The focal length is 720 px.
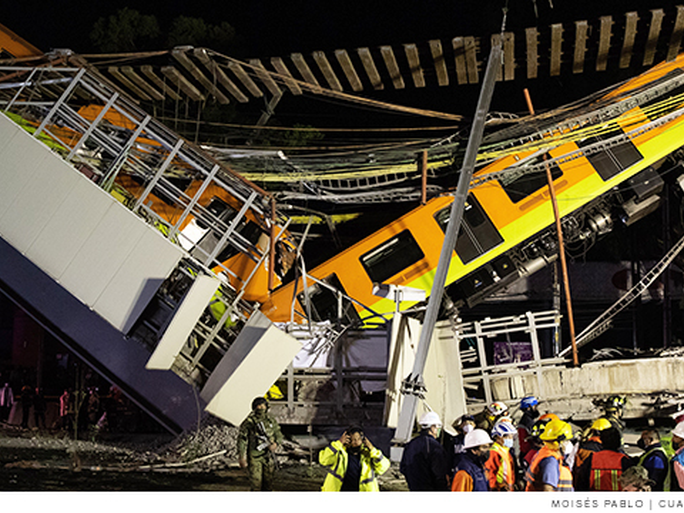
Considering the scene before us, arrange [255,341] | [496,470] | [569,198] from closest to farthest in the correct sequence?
[496,470]
[255,341]
[569,198]

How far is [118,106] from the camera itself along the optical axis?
12.0 m

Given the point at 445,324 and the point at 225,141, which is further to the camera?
the point at 225,141

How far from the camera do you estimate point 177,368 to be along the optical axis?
1155 centimetres

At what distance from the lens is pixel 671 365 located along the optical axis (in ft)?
40.0

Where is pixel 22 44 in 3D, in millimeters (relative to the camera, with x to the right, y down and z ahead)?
(-5897, -3900, 13263)

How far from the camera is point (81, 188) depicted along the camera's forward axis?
11.3m

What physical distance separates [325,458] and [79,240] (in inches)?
256

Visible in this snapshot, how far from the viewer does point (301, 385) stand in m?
12.5

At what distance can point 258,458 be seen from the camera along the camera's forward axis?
830 centimetres

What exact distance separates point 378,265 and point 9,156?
6.40 meters

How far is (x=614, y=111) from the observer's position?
39.9ft

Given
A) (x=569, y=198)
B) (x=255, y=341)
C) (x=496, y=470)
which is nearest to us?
(x=496, y=470)

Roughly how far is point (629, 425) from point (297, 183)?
24.1 feet

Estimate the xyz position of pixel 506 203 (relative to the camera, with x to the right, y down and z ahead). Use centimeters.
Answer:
(297, -96, 1306)

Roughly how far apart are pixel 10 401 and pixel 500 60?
13557 millimetres

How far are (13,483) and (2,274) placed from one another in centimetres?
483

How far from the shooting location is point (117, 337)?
12727 mm

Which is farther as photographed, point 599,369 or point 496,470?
point 599,369

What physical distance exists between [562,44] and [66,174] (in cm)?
851

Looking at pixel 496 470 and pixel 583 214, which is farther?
pixel 583 214

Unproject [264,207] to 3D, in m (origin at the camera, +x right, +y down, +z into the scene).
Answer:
(-1.31, -0.83, 12.20)

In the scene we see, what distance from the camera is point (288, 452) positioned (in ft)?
38.6
